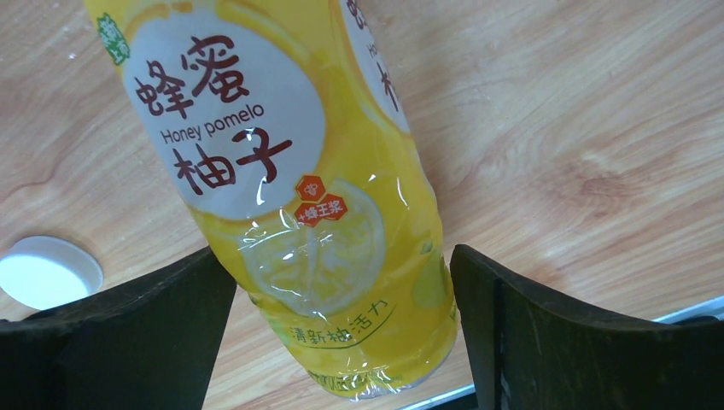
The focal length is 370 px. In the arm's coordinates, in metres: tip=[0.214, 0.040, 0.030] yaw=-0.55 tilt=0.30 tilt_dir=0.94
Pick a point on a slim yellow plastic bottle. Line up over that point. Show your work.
Slim yellow plastic bottle: at (254, 76)
Where the gripper would land: (343, 247)
Offset right in the image ≈ -0.015 m
Offset up in the image ≈ 0.076 m
Image right, in the arm's axes = (cos(yaw), sin(yaw)) = (cos(-0.55), sin(-0.55)) = (0.853, -0.523)
Image up, in the arm's axes = (-sin(yaw), cos(yaw)) = (0.523, 0.853)
Move = offset right · image right + offset up · image up = -0.015 · (0.853, -0.523) + 0.076 · (0.523, 0.853) = (0.027, 0.073) m
Target = tip + move = (0.214, 0.040) + (0.027, 0.073) = (0.241, 0.113) m
Length of the move = √(0.027² + 0.073²) = 0.078 m
Lined up before the move (within 0.02 m)? 0.078 ≥ 0.02, so no
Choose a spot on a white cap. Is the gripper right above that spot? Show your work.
White cap: at (51, 273)
Where the gripper would land: (343, 247)
Offset right in the image ≈ -0.134 m
Offset up in the image ≈ -0.019 m
Image right, in the arm's axes = (cos(yaw), sin(yaw)) = (cos(-0.55), sin(-0.55)) = (0.853, -0.523)
Image up, in the arm's axes = (-sin(yaw), cos(yaw)) = (0.523, 0.853)
Move = offset right · image right + offset up · image up = -0.134 · (0.853, -0.523) + (-0.019) · (0.523, 0.853) = (-0.124, 0.054) m
Target = tip + move = (0.214, 0.040) + (-0.124, 0.054) = (0.090, 0.094) m
Length of the move = √((-0.124)² + 0.054²) = 0.135 m
Lined up (within 0.02 m)? 0.135 ≥ 0.02, so no
